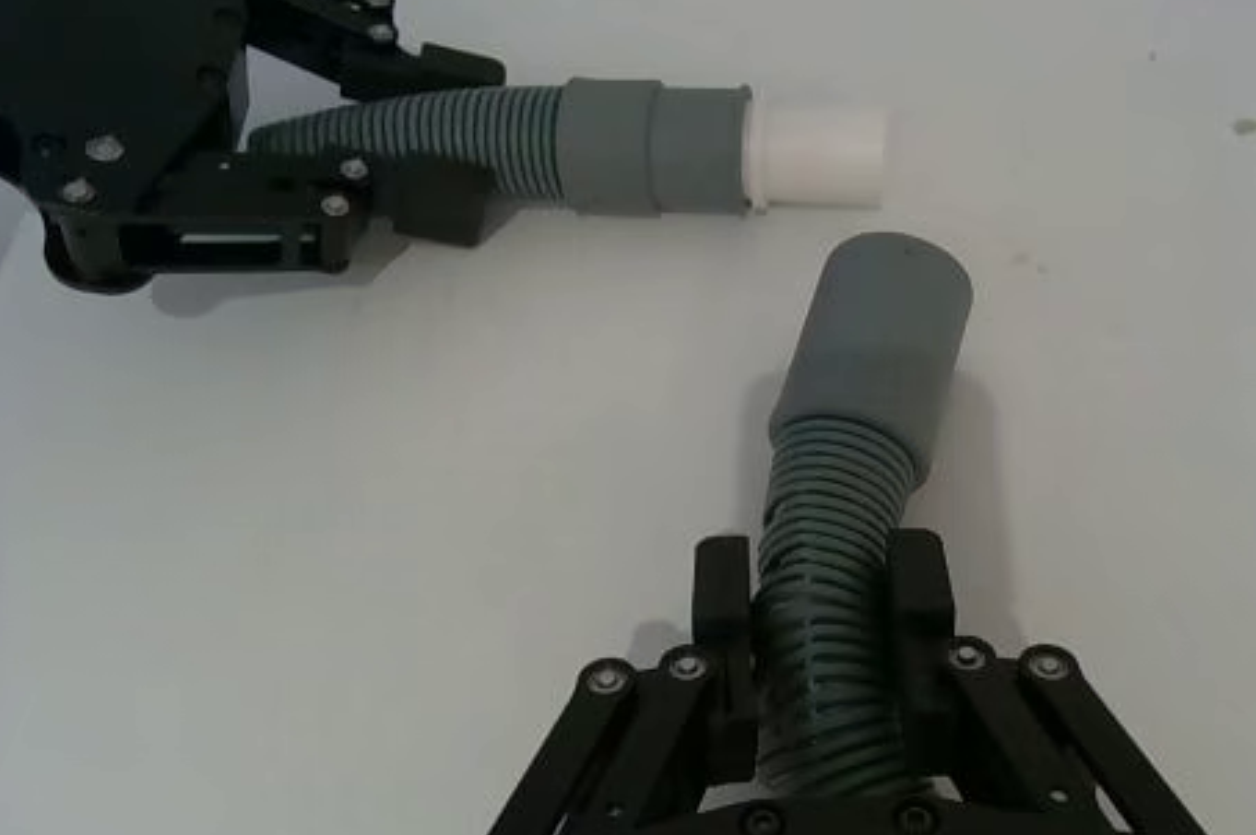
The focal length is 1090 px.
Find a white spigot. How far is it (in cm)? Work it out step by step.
Position in the image: (814, 153)
Edge pixels: (747, 154), (883, 158)
Span in pixels = √((883 − 747)² + (158 − 154)²) = 136 px
Real span ≈ 2.4 cm
Distance from the camera = focal length × real span ÷ span in pixels = 1090 × 2.4 ÷ 136 = 19.2 cm
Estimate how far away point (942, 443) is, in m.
0.18
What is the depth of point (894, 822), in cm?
11.3
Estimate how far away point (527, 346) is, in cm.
19.9
